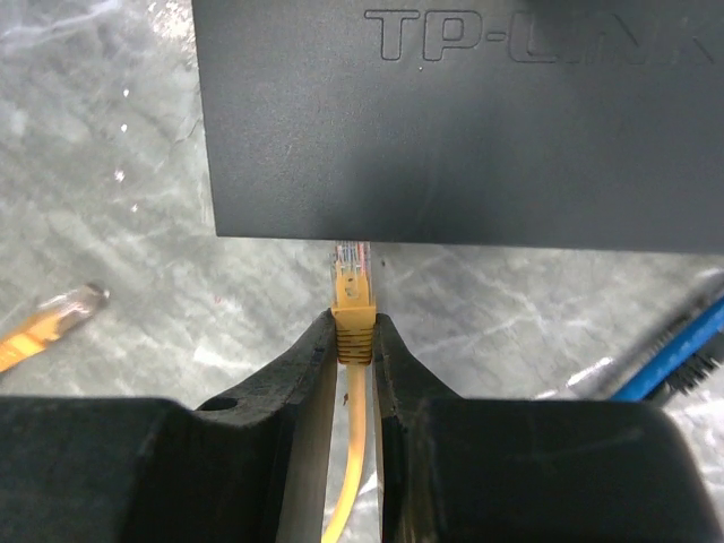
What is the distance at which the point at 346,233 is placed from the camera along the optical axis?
0.386 feet

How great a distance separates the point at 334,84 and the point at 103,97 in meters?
0.079

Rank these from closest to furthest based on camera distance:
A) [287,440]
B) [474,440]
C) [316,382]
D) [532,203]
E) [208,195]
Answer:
[474,440], [287,440], [316,382], [532,203], [208,195]

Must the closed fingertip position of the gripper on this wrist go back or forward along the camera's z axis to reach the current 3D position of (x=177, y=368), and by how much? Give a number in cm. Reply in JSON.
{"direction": "forward", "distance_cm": 1.9}

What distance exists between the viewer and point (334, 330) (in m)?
0.129

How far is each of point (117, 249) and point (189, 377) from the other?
2.13 inches

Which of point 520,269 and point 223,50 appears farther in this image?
point 520,269

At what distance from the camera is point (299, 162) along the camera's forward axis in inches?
4.41

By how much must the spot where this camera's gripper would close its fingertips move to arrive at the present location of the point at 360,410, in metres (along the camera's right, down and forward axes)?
(0.002, 0.030, 0.005)

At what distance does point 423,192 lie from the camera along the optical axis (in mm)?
112

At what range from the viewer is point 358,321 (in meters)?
0.135

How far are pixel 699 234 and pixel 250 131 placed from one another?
11.6cm

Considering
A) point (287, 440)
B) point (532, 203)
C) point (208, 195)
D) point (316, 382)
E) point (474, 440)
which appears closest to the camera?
point (474, 440)

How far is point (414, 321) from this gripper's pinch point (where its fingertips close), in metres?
0.021

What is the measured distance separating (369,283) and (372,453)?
0.258ft

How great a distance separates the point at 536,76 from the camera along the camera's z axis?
3.96 inches

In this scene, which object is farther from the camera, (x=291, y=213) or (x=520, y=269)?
(x=520, y=269)

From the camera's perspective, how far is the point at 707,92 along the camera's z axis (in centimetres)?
9.9

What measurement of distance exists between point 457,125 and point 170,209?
9.6cm

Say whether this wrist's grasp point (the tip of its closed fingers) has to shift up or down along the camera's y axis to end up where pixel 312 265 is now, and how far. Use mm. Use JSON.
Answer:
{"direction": "up", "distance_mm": 20}

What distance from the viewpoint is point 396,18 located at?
9.9 centimetres

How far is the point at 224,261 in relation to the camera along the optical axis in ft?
0.495

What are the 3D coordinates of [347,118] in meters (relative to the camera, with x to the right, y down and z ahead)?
(-0.005, -0.036, 0.107)

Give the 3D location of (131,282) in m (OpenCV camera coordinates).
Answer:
(-0.084, 0.005, 0.157)

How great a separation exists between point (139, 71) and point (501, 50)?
104mm

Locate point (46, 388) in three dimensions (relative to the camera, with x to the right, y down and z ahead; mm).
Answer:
(-130, 48, 177)

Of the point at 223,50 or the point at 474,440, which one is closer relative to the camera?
the point at 474,440
